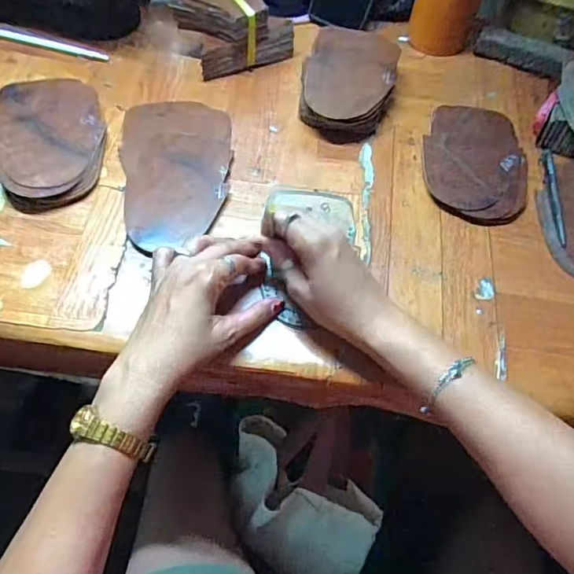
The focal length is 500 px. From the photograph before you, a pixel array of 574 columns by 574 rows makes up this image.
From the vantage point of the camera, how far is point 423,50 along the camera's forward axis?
0.66 m

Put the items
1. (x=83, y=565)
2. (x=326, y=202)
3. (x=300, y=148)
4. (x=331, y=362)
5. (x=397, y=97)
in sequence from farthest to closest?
(x=397, y=97) → (x=300, y=148) → (x=326, y=202) → (x=331, y=362) → (x=83, y=565)

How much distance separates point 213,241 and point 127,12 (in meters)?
0.38

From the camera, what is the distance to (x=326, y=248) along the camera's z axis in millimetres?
374

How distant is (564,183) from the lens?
53.8cm

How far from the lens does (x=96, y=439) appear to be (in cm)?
32.7

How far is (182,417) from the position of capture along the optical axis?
81.9cm

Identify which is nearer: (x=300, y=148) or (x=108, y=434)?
(x=108, y=434)

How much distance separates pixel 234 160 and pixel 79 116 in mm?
164

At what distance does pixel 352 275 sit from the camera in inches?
15.18

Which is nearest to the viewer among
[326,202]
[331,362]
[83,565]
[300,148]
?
[83,565]

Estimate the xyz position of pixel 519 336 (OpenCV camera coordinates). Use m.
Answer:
(0.203, 0.043, 0.435)

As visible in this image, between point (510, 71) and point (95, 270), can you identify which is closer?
point (95, 270)

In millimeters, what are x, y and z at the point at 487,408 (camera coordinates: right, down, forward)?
(135, 81, 334)

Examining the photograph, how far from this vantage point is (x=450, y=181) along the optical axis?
1.704 ft

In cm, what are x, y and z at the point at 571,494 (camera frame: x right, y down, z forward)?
(17.3, 12.6, 30.3)

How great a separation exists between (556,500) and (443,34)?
0.56 metres

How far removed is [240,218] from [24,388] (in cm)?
77.8

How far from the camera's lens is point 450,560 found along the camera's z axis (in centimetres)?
63.7

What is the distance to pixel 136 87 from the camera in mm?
571

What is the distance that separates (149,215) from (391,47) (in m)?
0.36

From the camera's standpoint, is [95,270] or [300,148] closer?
[95,270]

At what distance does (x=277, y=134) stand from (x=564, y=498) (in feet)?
1.40
